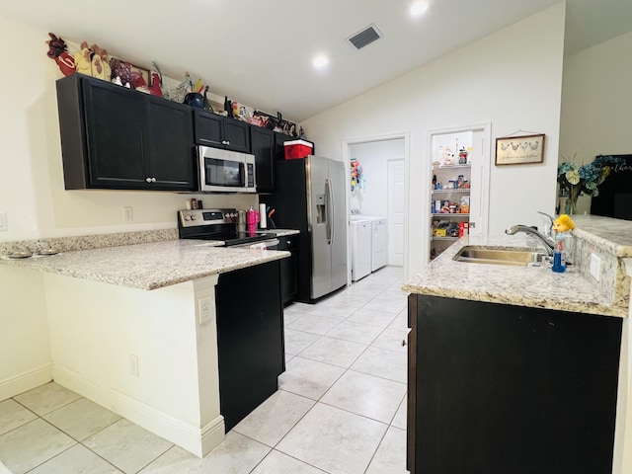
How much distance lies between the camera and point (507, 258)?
2.13 metres

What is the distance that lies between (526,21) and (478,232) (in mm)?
2186

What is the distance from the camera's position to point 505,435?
1111mm

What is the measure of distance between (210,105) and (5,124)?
170cm

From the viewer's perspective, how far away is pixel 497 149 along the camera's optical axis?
353 centimetres

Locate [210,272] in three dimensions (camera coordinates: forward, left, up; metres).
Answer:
(1.48, 0.47, -0.16)

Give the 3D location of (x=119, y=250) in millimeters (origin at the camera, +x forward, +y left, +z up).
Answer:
(2340, 1399, -95)

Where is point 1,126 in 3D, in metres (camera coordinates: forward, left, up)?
(2.02, 1.94, 0.68)

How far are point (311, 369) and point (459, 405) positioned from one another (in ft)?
4.62

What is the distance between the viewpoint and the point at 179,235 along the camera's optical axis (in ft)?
10.1

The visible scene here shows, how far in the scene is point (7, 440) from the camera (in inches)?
67.7

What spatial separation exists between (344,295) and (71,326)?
2.96 meters

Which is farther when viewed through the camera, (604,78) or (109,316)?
(604,78)

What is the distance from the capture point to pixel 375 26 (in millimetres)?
2945

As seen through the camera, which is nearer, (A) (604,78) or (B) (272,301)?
(B) (272,301)

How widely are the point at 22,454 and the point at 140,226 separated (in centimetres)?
165

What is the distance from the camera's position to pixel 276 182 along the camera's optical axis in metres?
4.02

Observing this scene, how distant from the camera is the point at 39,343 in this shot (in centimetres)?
227

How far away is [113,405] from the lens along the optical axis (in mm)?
1918

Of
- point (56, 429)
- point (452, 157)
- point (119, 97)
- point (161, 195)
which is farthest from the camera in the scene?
point (452, 157)

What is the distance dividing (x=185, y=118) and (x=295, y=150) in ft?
5.06

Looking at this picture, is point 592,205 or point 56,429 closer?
point 56,429

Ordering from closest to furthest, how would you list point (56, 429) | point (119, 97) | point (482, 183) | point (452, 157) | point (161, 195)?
point (56, 429), point (119, 97), point (161, 195), point (482, 183), point (452, 157)
